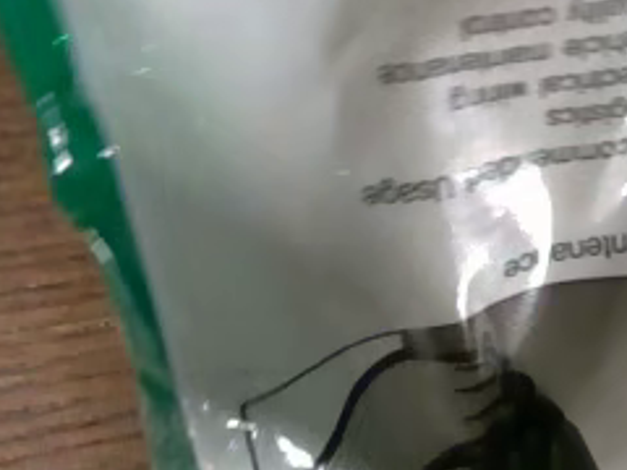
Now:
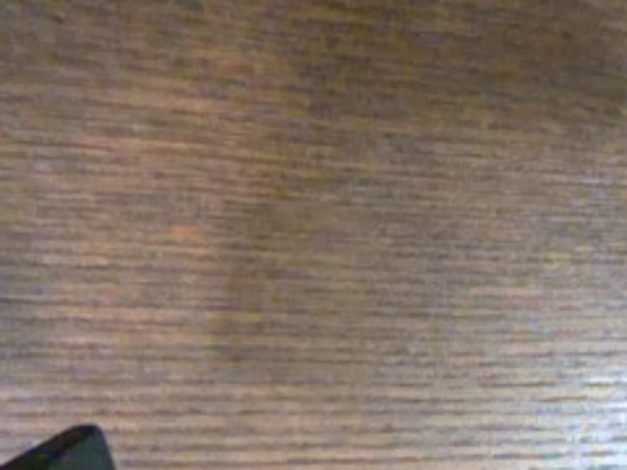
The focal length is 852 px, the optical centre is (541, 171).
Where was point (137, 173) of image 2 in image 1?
out of view
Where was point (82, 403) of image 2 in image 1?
out of view
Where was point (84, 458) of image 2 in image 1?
on the gripper
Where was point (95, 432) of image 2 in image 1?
on the gripper
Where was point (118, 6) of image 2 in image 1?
out of view
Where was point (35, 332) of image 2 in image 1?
out of view
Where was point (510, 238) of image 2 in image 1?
out of view
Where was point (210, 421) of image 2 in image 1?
out of view
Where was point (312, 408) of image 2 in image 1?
out of view
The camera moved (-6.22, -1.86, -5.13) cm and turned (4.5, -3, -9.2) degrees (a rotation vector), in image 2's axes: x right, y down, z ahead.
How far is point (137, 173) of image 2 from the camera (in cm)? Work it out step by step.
Match in image 1: out of view, so can't triangulate
Depth by eye ~ 10.8 cm
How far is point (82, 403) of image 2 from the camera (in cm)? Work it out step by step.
Match in image 1: out of view, so can't triangulate
Depth by eye ~ 11.2 cm
